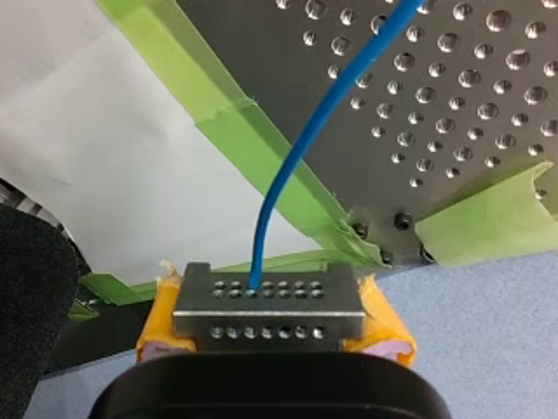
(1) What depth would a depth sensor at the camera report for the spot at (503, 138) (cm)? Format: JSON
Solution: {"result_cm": 25.7}
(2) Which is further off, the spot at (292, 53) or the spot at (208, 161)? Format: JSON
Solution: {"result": "spot at (208, 161)"}
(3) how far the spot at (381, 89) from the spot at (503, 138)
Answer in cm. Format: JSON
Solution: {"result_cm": 6.4}
